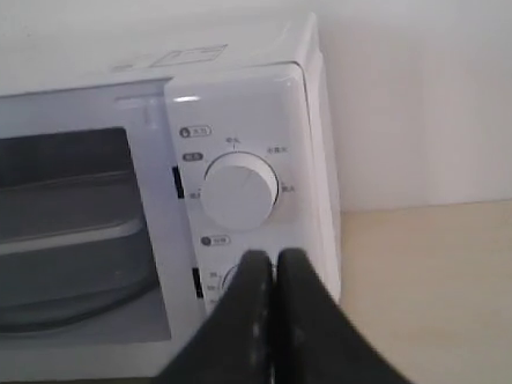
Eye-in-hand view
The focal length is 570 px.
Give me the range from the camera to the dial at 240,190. 33.5 cm.
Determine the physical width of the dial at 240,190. 4.4 cm.
